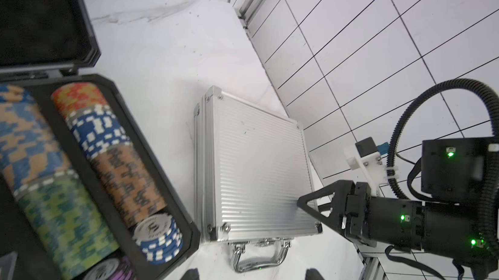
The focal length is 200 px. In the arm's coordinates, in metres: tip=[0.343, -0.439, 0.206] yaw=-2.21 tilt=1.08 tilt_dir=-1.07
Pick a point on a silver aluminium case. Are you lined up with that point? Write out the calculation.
Silver aluminium case: pixel (254, 168)
Where the gripper would land if lowered vertically: (144, 273)
Error right in the image ≈ 0.111 m
Error up in the image ≈ 0.127 m
Image right, in the arm's axes = (cos(yaw), sin(yaw)) = (cos(-2.21), sin(-2.21)) = (-0.597, -0.803)
Image up, in the arm's axes = (-sin(yaw), cos(yaw)) = (0.803, -0.597)
Move = error right · image right + error up · image up = 0.111 · (-0.597, -0.803) + 0.127 · (0.803, -0.597) = (0.036, -0.165) m
Goal = tip + move = (0.343, -0.439) + (0.036, -0.165) = (0.379, -0.604) m
Length of the move = √(0.036² + (-0.165)²) = 0.169 m
Lined up (within 0.02 m)? 0.169 ≥ 0.02, so no
